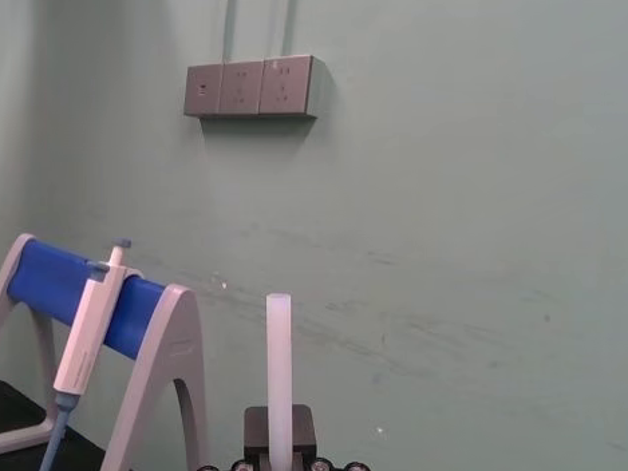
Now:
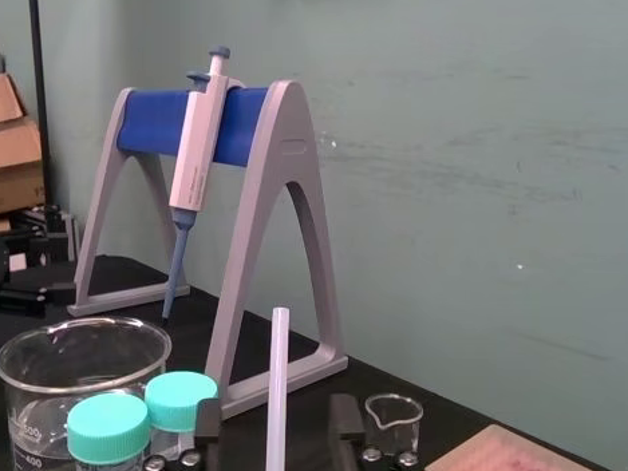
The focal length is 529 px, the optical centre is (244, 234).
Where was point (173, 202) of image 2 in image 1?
[58, 385]
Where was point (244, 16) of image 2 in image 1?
[152, 148]
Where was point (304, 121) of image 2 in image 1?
[194, 323]
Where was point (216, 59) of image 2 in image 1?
[117, 249]
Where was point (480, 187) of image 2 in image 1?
[350, 352]
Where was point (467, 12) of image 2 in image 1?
[349, 197]
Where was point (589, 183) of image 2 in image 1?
[438, 366]
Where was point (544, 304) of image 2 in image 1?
[398, 468]
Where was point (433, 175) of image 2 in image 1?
[310, 333]
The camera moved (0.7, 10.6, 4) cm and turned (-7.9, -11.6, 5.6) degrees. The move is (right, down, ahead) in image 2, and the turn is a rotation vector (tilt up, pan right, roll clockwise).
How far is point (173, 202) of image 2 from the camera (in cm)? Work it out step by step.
In image 1: (58, 385)
Lens distortion: small
With the camera's turn undone = (58, 385) rotated by (7.9, 11.6, -5.6) degrees = (186, 315)
Parallax in y = 315 - 202 = 113 px
Pixels from centre = 315 - 234 = 81 px
Depth = (focal length * move down - pixels from centre * move ahead) / parallax = (529 * 10.6 - 81 * 4) / 113 = (5607.4 - 324) / 113 = 5283.4 / 113 = 46.8 cm
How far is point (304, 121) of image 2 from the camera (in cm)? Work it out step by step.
In image 1: (194, 323)
Lens distortion: small
With the camera's turn undone = (194, 323) rotated by (7.9, 11.6, -5.6) degrees = (307, 248)
Parallax in y = 248 - 121 = 127 px
Pixels from centre = 248 - 234 = 14 px
Depth = (focal length * move down - pixels from centre * move ahead) / parallax = (529 * 10.6 - 14 * 4) / 127 = (5607.4 - 56) / 127 = 5551.4 / 127 = 43.7 cm
